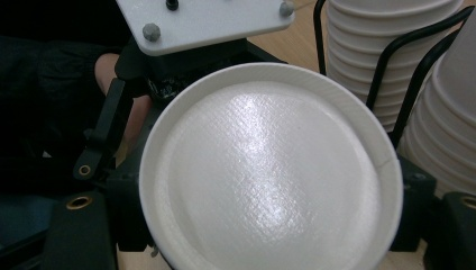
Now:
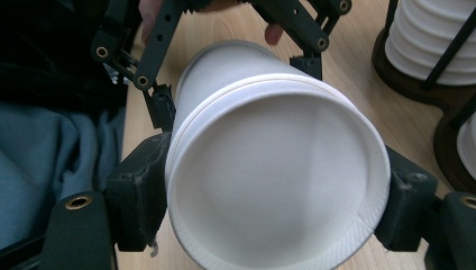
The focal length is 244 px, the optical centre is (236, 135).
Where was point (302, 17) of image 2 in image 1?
moved
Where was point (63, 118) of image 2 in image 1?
[57, 203]
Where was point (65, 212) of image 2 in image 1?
on the gripper
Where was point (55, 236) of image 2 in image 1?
on the gripper
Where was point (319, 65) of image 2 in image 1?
hidden
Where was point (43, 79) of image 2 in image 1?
[39, 170]
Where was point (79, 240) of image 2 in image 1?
on the gripper
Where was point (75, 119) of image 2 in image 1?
hidden
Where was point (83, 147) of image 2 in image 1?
hidden
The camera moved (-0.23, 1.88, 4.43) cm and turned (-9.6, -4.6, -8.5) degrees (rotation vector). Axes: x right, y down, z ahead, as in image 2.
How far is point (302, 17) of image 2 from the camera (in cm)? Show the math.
Match in image 1: it moved, so can't triangulate
Depth by eye ≈ 12.6 cm
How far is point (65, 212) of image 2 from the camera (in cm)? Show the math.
Match in image 1: it moves with the camera, so can't triangulate
Depth by eye ≈ 6.1 cm
